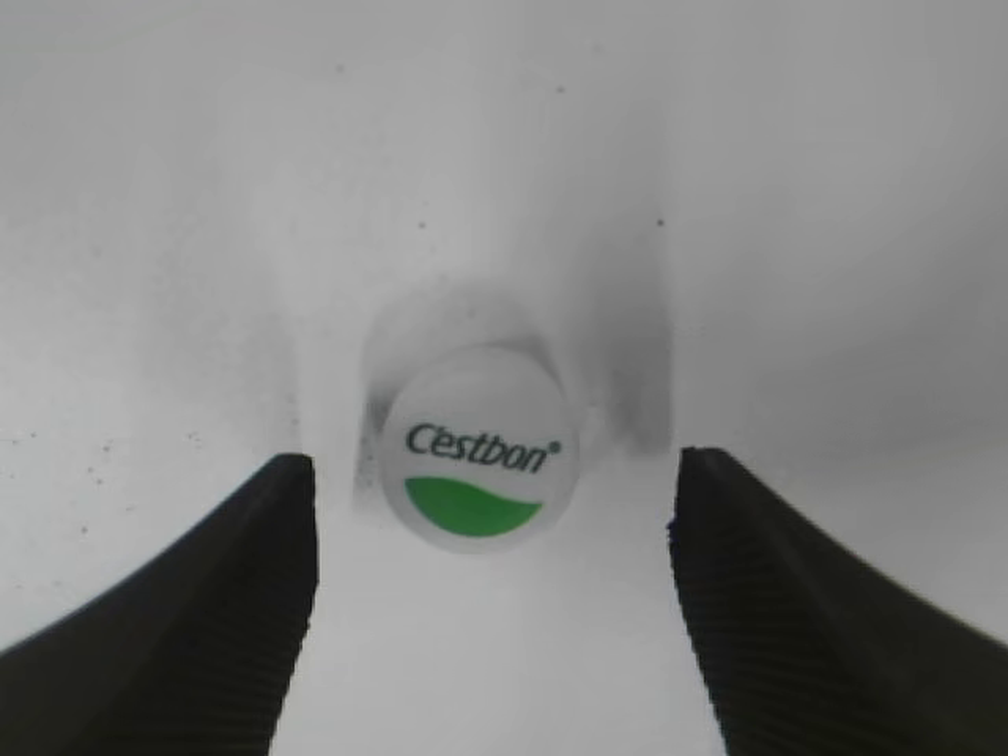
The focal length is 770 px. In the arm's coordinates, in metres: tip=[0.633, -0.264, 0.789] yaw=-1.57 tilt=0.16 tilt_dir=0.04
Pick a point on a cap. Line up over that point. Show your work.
Cap: pixel (476, 449)
Going straight down, the gripper lands at: (500, 511)
Gap right in the picture ≈ -0.004 m
Gap up in the picture ≈ 0.014 m
Picture right, in the arm's axes = (cos(yaw), sin(yaw)) = (cos(-1.57), sin(-1.57)) = (0.001, -1.000)
Picture up, in the arm's axes = (-sin(yaw), cos(yaw)) = (1.000, 0.001)
Move = gap right × picture right + gap up × picture up = -0.004 × (0.001, -1.000) + 0.014 × (1.000, 0.001) = (0.014, 0.004) m
Target = tip + move = (0.633, -0.264) + (0.014, 0.004) = (0.647, -0.260) m
Length of the move = √(0.014² + 0.004²) = 0.015 m
Lined up before the move (within 0.02 m)? 0.015 < 0.02, so yes
